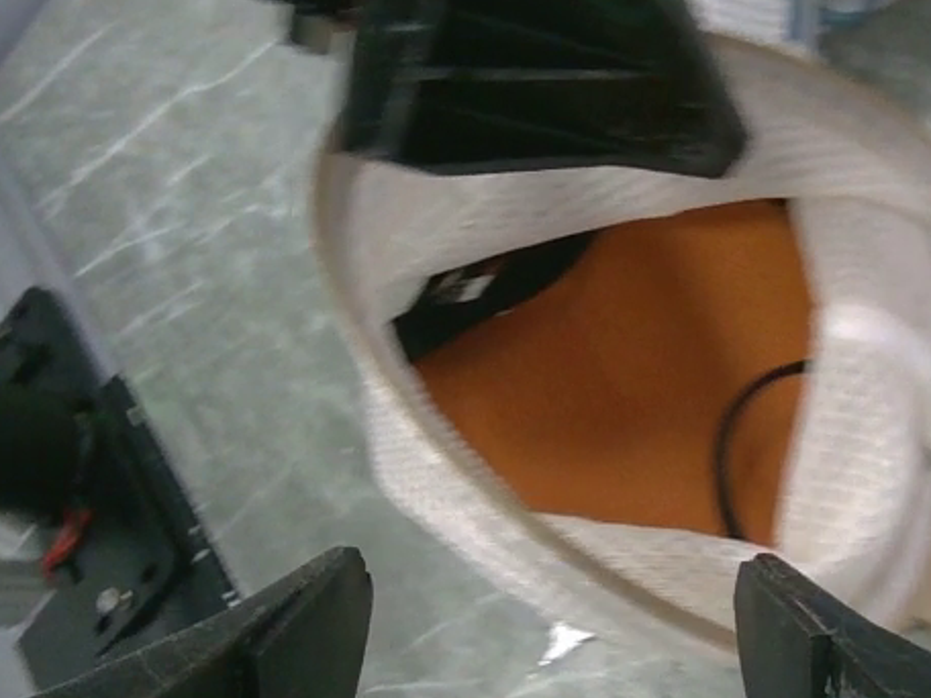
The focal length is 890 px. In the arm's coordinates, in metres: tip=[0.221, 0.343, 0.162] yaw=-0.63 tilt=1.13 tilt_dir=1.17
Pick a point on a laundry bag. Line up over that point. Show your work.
Laundry bag: at (854, 227)
Spot straight below the gripper: (776, 604)
Offset right in the picture ~ 0.043 m
Offset up in the picture ~ 0.085 m
Picture right, in the arm's axes = (cos(yaw), sin(yaw)) = (cos(-0.63), sin(-0.63)) = (0.808, -0.589)
Picture up, in the arm's axes = (-sin(yaw), cos(yaw)) = (0.589, 0.808)
Move = offset right * picture right + offset up * picture up = 0.043 * (0.808, -0.589) + 0.085 * (0.589, 0.808) = (0.085, 0.043) m
Goal = tip + move = (0.221, 0.343) + (0.085, 0.043) = (0.306, 0.386) m
Length of the move = sqrt(0.085**2 + 0.043**2) = 0.095 m
Lined up before the move (within 0.02 m)? 0.095 >= 0.02, so no
